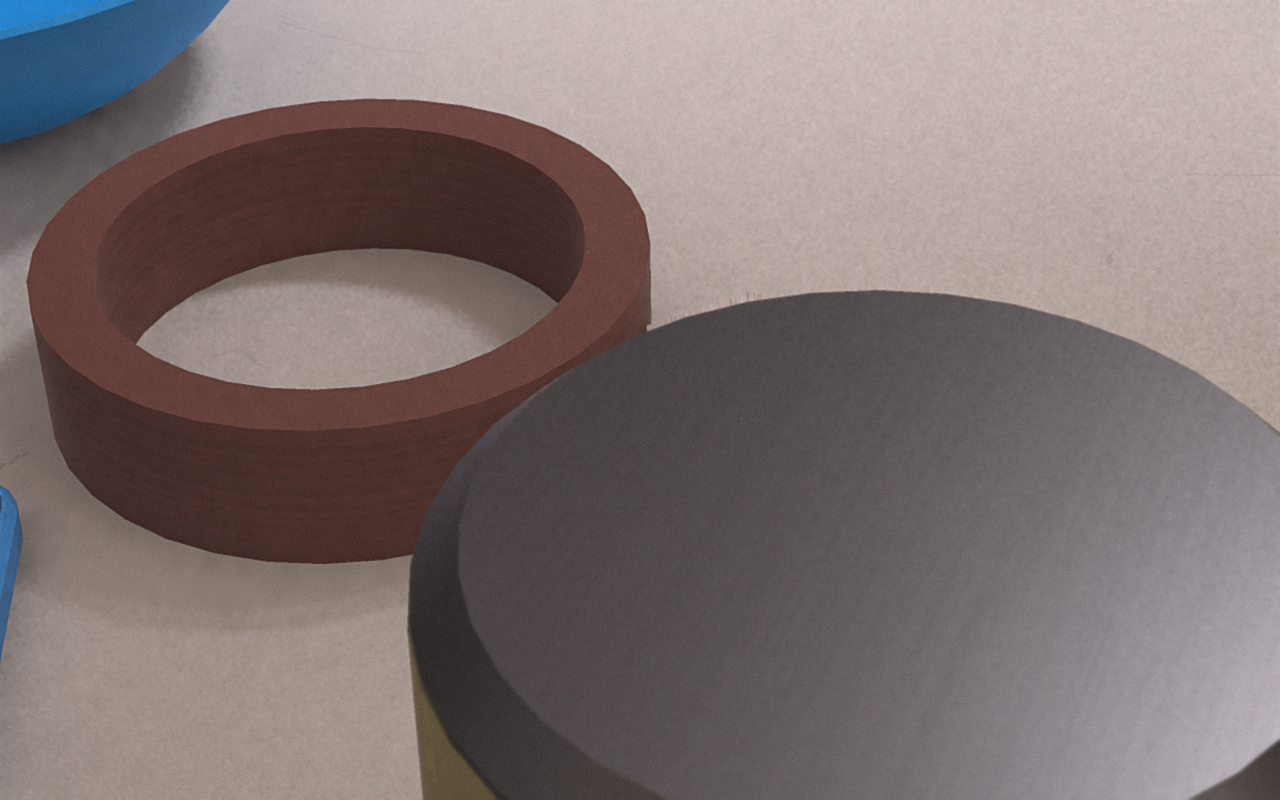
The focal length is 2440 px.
open gripper how much for the roll of tape @ x=304, y=203? Measure in centimetres.
9.2

Range to the roll of tape @ x=304, y=203? Measure in centimetres.
41.7

